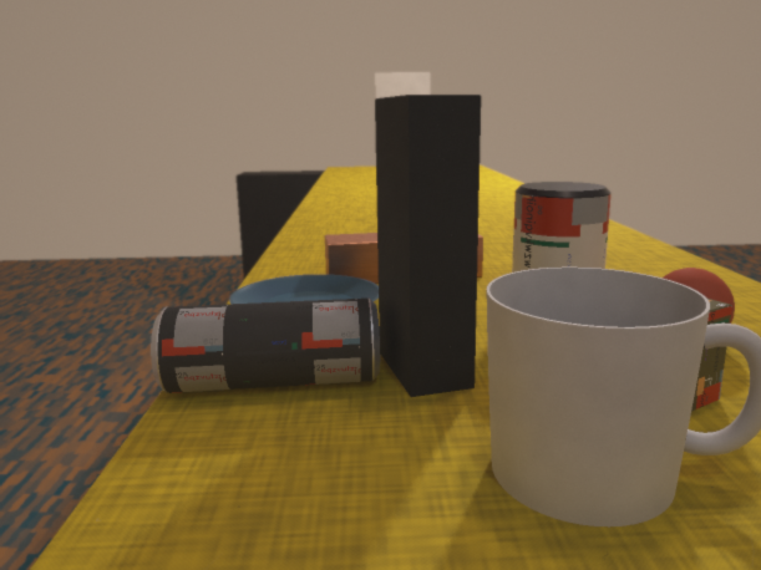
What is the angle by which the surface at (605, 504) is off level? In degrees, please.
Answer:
around 86°
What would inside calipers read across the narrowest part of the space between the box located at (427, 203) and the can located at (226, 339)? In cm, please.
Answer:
around 0.7 cm
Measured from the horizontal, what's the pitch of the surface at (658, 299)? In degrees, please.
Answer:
around 88°
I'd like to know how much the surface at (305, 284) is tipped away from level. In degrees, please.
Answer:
around 25°
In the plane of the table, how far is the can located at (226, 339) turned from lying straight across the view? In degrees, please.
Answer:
around 5°
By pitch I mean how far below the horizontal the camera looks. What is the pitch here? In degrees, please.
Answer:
around 16°
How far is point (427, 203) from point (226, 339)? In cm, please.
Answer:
around 14.2 cm
